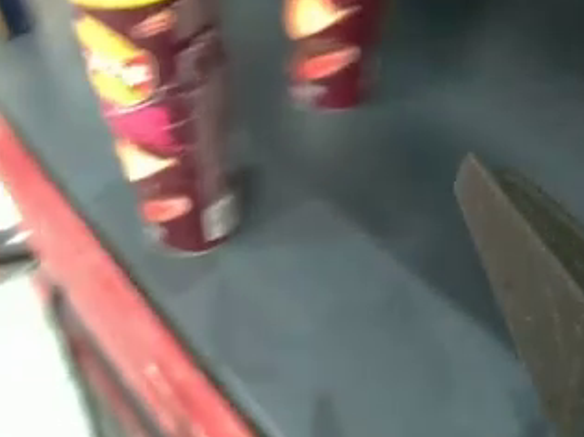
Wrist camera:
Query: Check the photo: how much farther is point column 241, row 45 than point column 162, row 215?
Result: I'd say 146 mm.
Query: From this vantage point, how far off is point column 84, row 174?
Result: It's about 439 mm away.
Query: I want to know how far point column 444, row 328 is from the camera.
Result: Approximately 369 mm.
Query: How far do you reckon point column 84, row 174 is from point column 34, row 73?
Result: My estimate is 140 mm.
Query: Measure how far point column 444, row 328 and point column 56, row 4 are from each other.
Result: Best guess: 461 mm.
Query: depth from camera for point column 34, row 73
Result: Maybe 508 mm.
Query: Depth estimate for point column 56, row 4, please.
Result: It's about 561 mm away.
